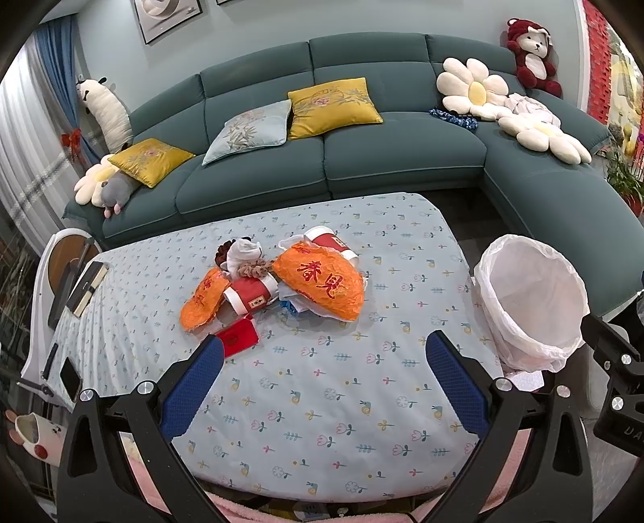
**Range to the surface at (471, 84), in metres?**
0.968 metres

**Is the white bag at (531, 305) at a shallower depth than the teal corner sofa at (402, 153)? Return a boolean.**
true

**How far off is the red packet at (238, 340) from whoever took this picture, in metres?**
0.381 metres

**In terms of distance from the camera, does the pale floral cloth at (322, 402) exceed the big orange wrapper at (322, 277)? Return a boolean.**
false

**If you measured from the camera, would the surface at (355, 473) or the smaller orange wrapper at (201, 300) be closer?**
the surface at (355, 473)

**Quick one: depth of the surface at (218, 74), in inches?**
44.2 inches

